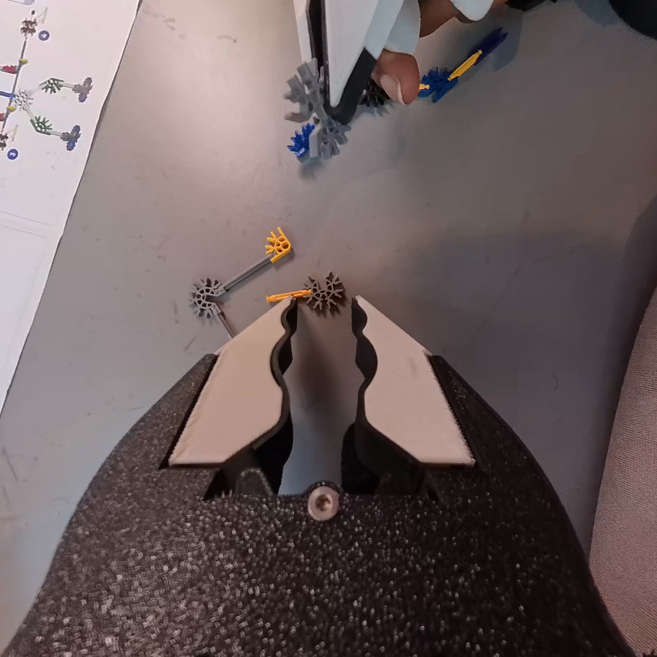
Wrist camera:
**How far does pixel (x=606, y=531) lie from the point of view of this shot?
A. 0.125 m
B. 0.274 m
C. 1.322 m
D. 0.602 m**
A

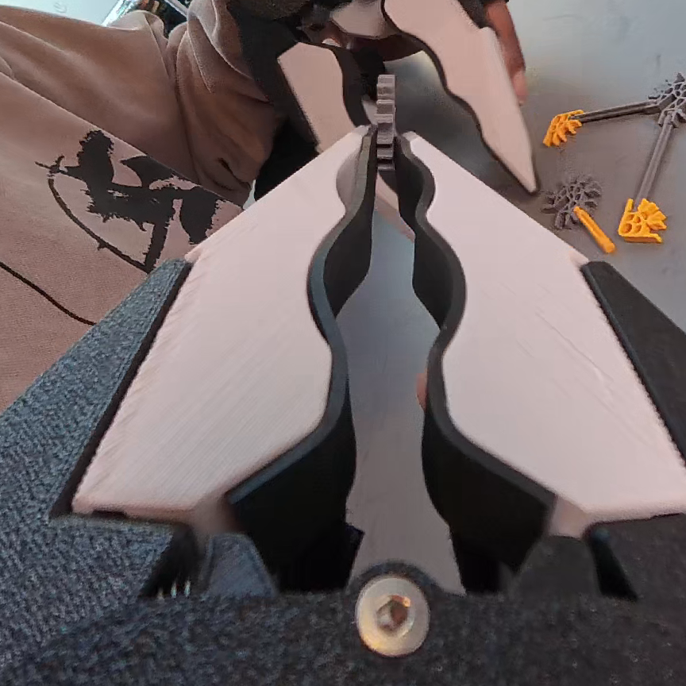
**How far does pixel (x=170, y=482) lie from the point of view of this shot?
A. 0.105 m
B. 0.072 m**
B

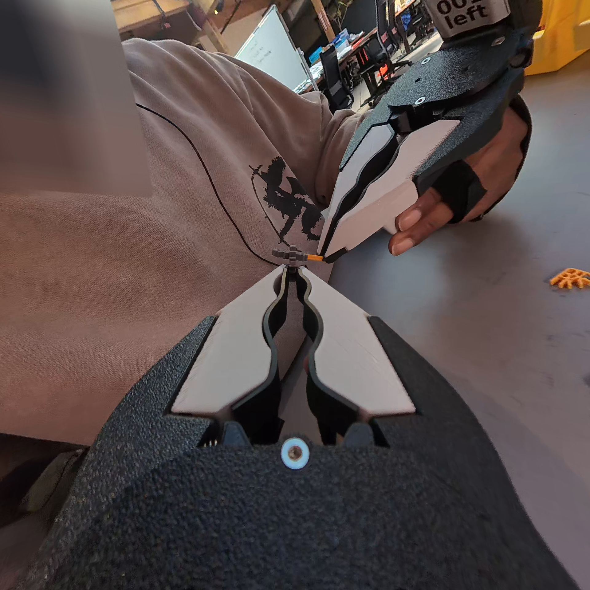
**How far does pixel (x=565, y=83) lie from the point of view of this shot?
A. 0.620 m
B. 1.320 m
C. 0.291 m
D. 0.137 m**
C

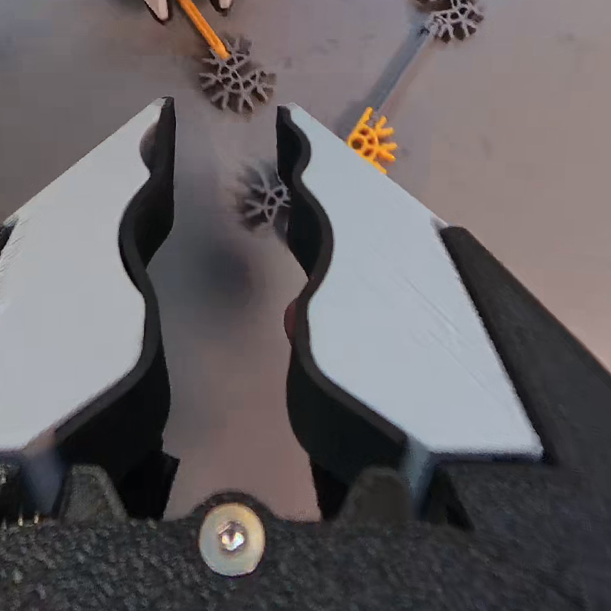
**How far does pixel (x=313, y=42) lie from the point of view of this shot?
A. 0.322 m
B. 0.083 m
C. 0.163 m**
C

